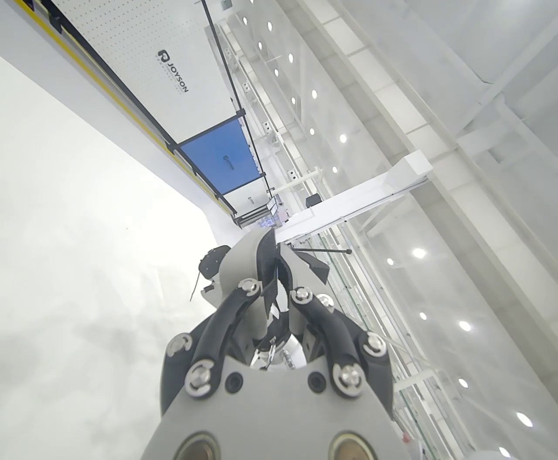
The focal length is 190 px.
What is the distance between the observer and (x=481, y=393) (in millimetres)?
3075

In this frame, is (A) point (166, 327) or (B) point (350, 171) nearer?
(A) point (166, 327)

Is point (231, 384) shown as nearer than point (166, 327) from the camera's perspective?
Yes

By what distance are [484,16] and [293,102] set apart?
3395 mm

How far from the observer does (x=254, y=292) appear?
0.087 meters

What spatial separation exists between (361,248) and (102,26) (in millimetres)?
4734

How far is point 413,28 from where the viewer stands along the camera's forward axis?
2704 millimetres

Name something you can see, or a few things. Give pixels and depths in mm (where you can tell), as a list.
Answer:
- zip tie [331, 251]
- ceiling [437, 109]: 2757 mm

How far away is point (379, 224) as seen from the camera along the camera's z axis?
13.081 ft

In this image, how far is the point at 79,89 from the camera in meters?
1.086

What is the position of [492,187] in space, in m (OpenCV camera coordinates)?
(2.742, -0.578, 2.426)

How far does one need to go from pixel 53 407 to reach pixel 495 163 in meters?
3.777

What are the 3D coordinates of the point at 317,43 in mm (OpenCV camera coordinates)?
(871, -3703, 3797)

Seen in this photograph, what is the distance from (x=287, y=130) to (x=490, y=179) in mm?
3979

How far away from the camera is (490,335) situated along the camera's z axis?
271.0 centimetres

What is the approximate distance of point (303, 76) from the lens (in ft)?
13.750

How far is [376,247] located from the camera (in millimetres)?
4301

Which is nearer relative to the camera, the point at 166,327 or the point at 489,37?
the point at 166,327
